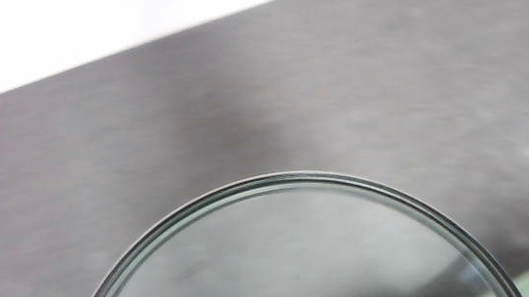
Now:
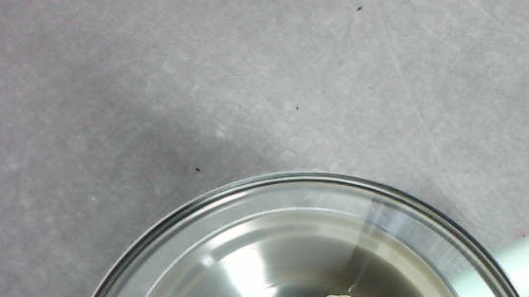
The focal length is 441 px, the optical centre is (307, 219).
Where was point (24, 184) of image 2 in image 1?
[361, 137]
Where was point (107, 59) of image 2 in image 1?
[448, 58]
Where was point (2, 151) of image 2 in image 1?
[348, 103]
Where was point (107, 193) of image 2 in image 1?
[427, 169]
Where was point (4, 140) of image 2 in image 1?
[351, 95]
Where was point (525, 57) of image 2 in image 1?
out of view
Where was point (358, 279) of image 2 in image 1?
out of view
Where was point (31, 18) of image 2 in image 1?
out of view
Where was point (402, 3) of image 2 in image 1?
out of view
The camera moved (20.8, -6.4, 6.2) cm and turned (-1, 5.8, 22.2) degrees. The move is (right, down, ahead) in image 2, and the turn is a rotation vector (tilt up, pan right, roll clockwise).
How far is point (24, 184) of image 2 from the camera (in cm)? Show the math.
Same point in image 1: (361, 137)
Lens distortion: small
Corrected for the turn = (361, 137) rotated by (1, -5.8, -22.2) degrees = (281, 124)
Shift in x = 281 - 24 = 257 px
Pixels from centre = 281 - 307 = -26 px
Depth = (focal length · move right - pixels from centre · move ahead) / shift = (441 · 20.8 - (-26) · 6.2) / 257 = (9172.8 - (-161.2)) / 257 = 9334 / 257 = 36.3 cm
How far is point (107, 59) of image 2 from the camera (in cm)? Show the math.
Same point in image 1: (448, 58)
Lens distortion: small
Corrected for the turn = (448, 58) rotated by (1, -5.8, -22.2) degrees = (331, 20)
Shift in x = 331 - 107 = 224 px
Pixels from centre = 331 - 307 = 24 px
Depth = (focal length · move right - pixels from centre · move ahead) / shift = (441 · 20.8 - 24 · 6.2) / 224 = (9172.8 - 148.8) / 224 = 9024 / 224 = 40.3 cm
